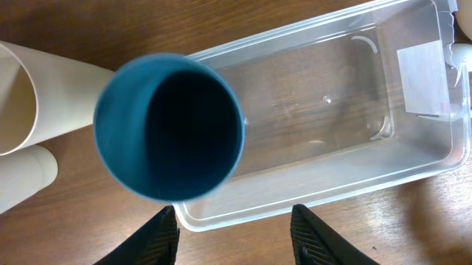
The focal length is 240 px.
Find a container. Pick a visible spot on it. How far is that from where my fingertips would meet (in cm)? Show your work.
Where the fingertips would meet: at (234, 217), depth ≈ 9.5 cm
Container: at (351, 92), depth ≈ 33.3 cm
Forward = object depth - fingertip depth = 33.3 - 9.5 = 23.8 cm
Right of the fingertips ≈ 16.1 cm
Down from the fingertips ≈ -9.1 cm
Distance = sqrt(forward^2 + right^2 + down^2) = sqrt(23.8^2 + 16.1^2 + (-9.1)^2) = 30.1 cm
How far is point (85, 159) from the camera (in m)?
0.361
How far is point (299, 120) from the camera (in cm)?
34.3
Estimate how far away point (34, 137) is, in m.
0.185
